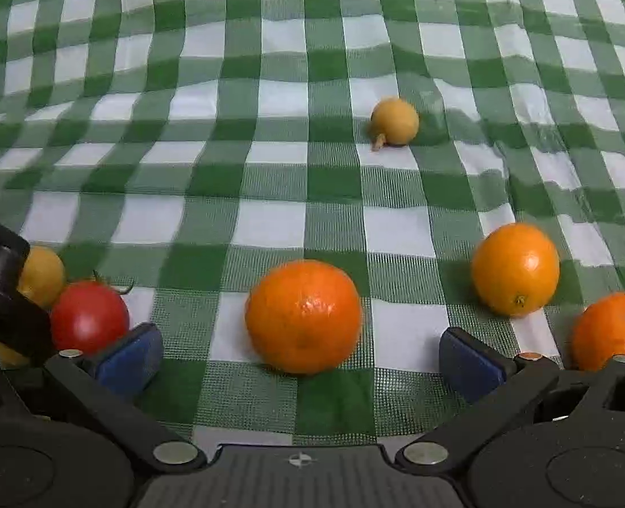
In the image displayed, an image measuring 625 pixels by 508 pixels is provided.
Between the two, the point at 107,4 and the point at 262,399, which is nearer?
the point at 262,399

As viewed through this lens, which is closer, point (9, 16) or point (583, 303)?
point (583, 303)

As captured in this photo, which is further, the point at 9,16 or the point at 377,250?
the point at 9,16

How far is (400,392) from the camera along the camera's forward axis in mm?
139

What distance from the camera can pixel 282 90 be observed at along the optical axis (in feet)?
0.889

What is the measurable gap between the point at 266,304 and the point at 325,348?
0.023m

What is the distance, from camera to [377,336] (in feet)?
0.514

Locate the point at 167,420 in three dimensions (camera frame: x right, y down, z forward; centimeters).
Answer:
(-4.9, 5.7, 13.0)

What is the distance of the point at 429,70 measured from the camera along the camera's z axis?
0.268 metres

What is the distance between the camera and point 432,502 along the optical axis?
48mm

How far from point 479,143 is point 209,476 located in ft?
0.800

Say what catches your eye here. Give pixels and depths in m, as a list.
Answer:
- lone yellow fruit (396, 123): 0.233 m
- tablecloth (307, 20): 0.283 m
- orange (304, 316): 0.129 m
- red tomato (89, 317): 0.139 m

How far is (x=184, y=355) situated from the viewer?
0.489 feet

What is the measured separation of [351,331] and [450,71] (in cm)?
22.2

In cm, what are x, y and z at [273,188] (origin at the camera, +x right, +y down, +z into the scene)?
(-2.0, -3.3, 21.5)

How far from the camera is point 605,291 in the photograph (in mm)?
170

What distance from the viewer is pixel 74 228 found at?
194mm

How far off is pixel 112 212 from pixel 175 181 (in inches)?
1.49
